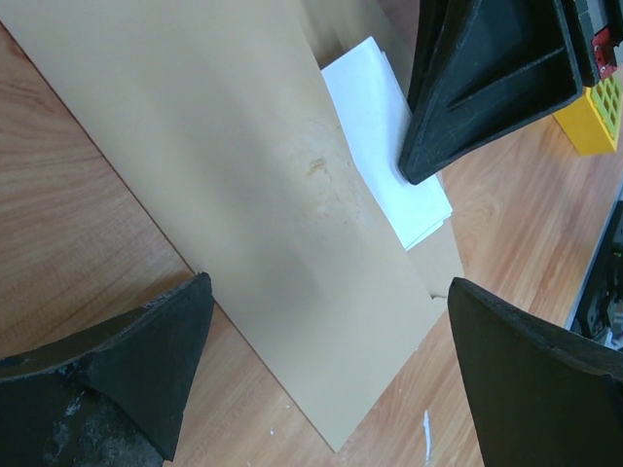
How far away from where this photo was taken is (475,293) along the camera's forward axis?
4.84 inches

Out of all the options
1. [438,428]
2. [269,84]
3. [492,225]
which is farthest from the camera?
[492,225]

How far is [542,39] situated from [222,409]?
193mm

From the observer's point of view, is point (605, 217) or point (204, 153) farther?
point (605, 217)

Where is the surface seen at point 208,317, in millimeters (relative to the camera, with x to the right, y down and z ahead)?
(-36, 30, 149)

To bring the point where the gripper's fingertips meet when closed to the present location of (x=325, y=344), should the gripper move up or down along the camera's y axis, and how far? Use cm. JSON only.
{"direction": "down", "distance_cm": 3.2}

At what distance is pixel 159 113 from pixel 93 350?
3.54 inches

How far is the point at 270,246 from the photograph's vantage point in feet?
0.57

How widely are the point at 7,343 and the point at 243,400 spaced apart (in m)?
0.08

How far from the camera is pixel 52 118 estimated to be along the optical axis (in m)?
0.13

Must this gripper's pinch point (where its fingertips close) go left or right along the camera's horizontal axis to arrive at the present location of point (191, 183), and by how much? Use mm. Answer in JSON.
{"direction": "left", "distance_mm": 49}

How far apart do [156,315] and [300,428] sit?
109mm

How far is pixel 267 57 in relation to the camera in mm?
172

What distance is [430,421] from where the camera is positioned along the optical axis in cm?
24.6

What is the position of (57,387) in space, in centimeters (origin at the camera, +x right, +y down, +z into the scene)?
(-4.0, 2.4, 6.7)

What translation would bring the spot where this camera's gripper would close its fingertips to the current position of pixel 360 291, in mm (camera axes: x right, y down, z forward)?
(18, 10, 58)

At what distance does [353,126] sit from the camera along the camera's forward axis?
0.19 m

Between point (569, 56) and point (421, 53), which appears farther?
point (421, 53)

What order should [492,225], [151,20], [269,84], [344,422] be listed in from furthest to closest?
[492,225]
[344,422]
[269,84]
[151,20]

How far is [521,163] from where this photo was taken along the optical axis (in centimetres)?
32.3

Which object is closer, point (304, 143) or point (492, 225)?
point (304, 143)

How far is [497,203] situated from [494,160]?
32 millimetres

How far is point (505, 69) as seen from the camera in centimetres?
17.0

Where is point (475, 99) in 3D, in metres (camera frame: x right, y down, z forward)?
(0.070, -0.057, 0.176)

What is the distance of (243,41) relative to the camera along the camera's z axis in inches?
6.53

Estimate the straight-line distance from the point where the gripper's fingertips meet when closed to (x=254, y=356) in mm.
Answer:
47

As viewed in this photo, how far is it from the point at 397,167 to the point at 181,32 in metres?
0.11
